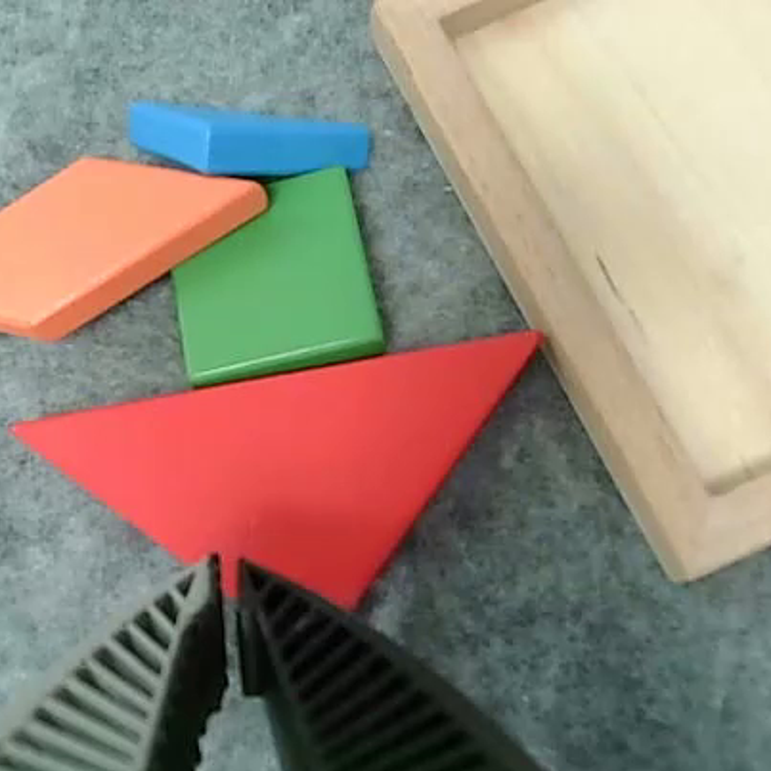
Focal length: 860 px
### From where this photo was taken, how far away is the red triangle @ (303, 473)? Tell me briefly.
The scene depth at the red triangle @ (303, 473) is 6 inches.

### Before I pick it up, is the green square @ (272, 301) wider than 1 inch? Answer yes or no.
Yes.

